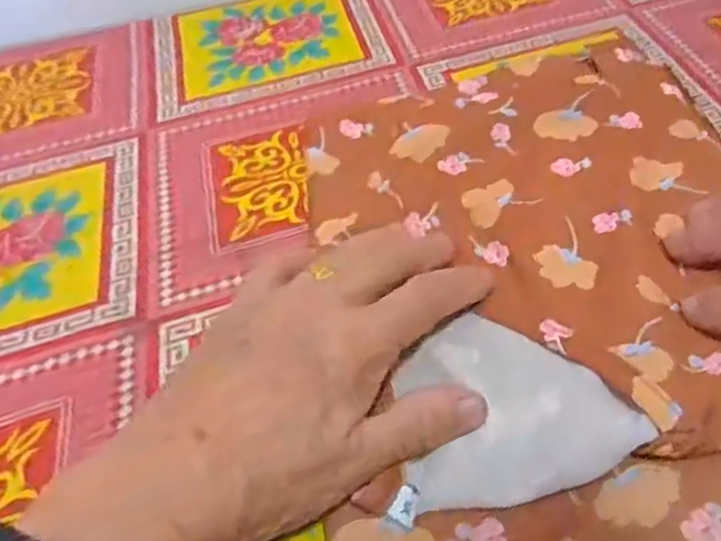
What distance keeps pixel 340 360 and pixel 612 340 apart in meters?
0.11

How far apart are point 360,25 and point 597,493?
1.159ft

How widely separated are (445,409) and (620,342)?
7.5 cm

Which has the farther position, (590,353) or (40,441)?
(40,441)

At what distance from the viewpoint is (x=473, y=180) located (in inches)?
14.05

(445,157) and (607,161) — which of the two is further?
(445,157)

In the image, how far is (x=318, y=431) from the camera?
0.26m

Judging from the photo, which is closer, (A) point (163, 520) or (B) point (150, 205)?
(A) point (163, 520)

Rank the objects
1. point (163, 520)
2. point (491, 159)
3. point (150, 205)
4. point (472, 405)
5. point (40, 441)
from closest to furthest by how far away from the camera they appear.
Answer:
point (163, 520), point (472, 405), point (40, 441), point (491, 159), point (150, 205)

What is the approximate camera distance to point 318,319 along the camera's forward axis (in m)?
0.28

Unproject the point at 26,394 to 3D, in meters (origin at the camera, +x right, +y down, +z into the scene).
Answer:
(-0.135, 0.048, 0.346)

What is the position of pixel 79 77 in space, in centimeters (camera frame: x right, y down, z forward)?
(-18.0, -13.1, 50.4)

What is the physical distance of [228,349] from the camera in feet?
0.91

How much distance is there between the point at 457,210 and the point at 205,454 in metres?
0.16

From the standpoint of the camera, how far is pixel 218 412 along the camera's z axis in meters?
0.26

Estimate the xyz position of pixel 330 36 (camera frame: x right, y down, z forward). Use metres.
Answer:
(-0.018, -0.163, 0.492)

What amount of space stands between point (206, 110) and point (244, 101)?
2.3 centimetres

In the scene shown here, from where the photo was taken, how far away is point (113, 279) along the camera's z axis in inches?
14.96

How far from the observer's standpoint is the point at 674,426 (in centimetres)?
25.2

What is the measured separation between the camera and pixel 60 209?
1.375 ft

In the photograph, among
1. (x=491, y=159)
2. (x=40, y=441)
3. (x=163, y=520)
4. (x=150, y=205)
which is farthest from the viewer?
(x=150, y=205)

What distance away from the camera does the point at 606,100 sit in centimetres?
36.0

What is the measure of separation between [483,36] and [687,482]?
0.32 meters
